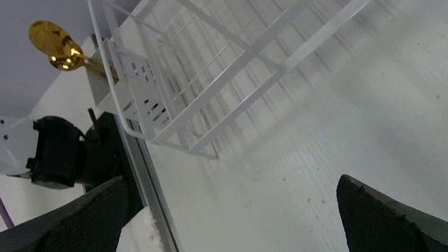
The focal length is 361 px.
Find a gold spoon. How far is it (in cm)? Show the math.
Position in the image: (55, 44)
Edges: (54, 67), (75, 43)
Span in pixels = √((75 − 54)² + (67 − 43)²) = 32 px
Actual span ≈ 4.0 cm
Distance = focal length × actual span ÷ span in pixels = 361 × 4.0 ÷ 32 = 45.1 cm
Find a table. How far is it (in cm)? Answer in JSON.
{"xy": [320, 208], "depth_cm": 35.4}
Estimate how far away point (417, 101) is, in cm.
32.4
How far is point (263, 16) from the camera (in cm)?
45.8
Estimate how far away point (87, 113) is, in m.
0.645
